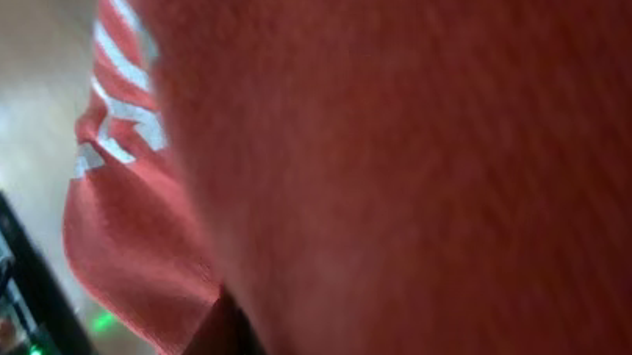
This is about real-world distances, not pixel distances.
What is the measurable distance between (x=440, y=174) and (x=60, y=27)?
146 mm

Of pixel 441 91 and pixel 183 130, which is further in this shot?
pixel 183 130

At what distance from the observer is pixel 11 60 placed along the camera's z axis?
0.233 meters

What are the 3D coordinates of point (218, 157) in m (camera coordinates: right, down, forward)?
(-0.019, -0.004, 0.094)

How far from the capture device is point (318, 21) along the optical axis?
73 millimetres

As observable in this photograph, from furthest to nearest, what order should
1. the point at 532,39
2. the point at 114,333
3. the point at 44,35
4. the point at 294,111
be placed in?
the point at 114,333 → the point at 44,35 → the point at 294,111 → the point at 532,39

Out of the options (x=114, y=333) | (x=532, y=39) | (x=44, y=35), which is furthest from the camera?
(x=114, y=333)

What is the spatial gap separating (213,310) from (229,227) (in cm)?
1.7

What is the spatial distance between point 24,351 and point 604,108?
0.442 metres

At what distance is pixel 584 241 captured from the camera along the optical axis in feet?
0.196

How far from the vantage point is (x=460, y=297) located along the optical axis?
7.0 centimetres

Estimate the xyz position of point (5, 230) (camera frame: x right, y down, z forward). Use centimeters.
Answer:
(-30.3, 5.3, 46.3)

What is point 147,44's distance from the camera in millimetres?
96

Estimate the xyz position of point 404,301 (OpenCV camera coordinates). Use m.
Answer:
(0.012, 0.017, 0.075)

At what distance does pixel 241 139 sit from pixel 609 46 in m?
0.056

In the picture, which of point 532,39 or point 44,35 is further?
point 44,35

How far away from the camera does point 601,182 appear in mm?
57

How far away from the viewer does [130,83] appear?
0.385 ft

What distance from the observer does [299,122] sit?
8.1 cm

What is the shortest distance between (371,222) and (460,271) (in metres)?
0.014

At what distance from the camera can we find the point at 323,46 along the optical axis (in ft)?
0.241

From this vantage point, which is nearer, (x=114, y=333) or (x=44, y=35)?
(x=44, y=35)
